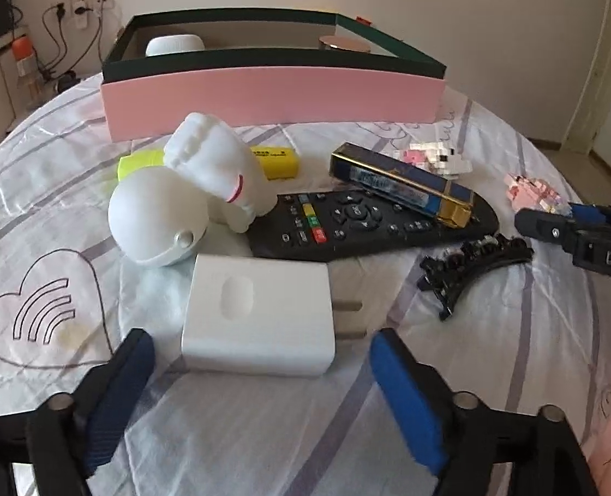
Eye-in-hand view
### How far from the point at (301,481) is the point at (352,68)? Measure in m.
About 0.25 m.

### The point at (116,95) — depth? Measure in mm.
That's 178 mm.

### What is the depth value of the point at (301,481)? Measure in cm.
Roughly 9 cm from the viewpoint.

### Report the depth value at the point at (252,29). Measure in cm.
It's 37 cm away.

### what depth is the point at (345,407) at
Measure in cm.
11 cm, roughly.

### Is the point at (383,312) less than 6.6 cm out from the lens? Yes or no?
no

